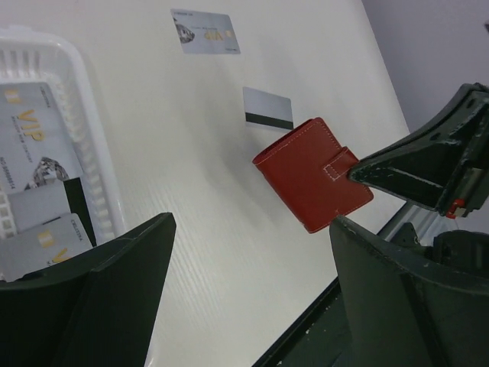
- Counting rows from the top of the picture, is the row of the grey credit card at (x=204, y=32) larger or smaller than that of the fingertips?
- Smaller.
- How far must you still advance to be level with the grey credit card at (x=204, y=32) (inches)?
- 11.4 in.
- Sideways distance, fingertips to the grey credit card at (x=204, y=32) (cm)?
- Left by 5.7 cm.
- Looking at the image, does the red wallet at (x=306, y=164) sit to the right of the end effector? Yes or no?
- Yes.
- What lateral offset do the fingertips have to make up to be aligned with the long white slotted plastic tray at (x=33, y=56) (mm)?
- Left by 169 mm.
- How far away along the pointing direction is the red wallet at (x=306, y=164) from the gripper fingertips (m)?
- 0.118 m.
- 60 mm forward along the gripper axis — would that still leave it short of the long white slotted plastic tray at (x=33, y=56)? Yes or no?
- Yes.
